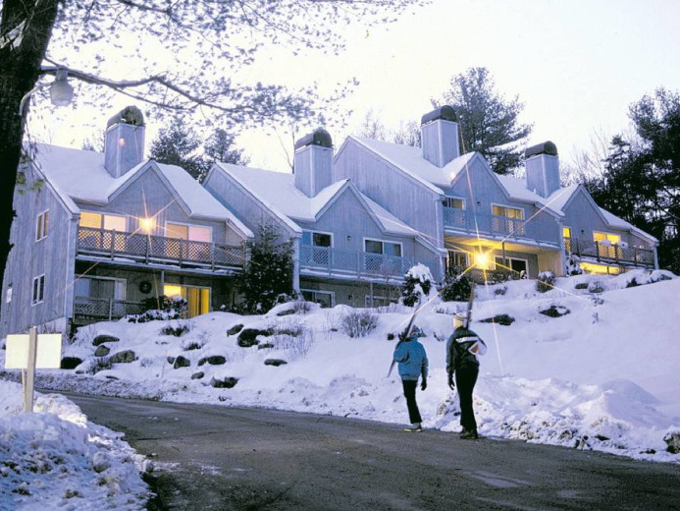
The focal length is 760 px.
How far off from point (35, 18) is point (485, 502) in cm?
763

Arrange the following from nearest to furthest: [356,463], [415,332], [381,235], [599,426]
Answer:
[356,463]
[599,426]
[415,332]
[381,235]

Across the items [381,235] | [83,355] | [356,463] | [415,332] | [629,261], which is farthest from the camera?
[629,261]

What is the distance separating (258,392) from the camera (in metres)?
17.7

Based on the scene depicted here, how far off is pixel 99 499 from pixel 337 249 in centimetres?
3034

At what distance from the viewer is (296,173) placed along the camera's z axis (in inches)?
1606

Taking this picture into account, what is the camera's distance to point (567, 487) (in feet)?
22.1

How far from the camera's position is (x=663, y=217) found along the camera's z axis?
51.2 m

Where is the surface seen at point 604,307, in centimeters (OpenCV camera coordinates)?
(762, 148, 2158)

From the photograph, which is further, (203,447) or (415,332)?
(415,332)

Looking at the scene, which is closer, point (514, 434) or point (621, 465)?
point (621, 465)

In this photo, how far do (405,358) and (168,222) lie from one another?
23999mm

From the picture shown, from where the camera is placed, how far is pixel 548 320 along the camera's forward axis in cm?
2184

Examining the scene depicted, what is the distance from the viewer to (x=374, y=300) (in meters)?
36.4

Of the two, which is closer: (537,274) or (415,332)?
(415,332)

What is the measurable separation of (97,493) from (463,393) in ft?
20.1

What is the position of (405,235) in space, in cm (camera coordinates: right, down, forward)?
(339, -104, 3893)

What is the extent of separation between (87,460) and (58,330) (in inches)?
944

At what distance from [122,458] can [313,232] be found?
28.9m

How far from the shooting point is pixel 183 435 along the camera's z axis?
1029 centimetres

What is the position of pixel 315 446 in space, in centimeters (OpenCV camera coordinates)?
(-30, 236, 936)

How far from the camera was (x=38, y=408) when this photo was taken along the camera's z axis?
1201 centimetres

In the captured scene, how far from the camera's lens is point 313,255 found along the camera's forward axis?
3514 centimetres
